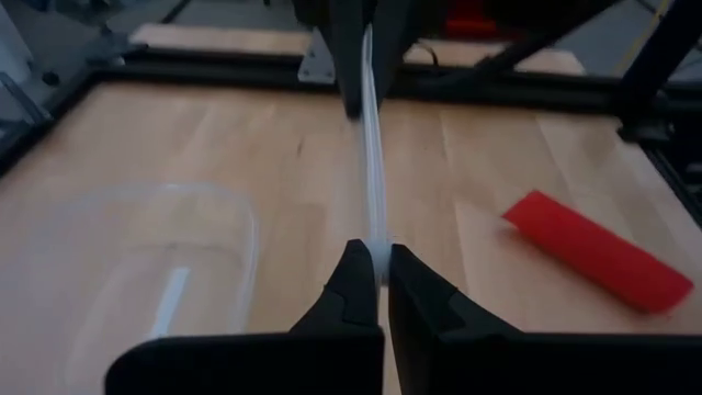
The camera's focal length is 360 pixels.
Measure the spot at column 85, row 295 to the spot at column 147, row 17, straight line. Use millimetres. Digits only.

2607

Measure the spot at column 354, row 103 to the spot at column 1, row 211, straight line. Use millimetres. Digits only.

401

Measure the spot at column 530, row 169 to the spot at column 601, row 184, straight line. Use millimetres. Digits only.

77

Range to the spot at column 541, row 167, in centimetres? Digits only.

41

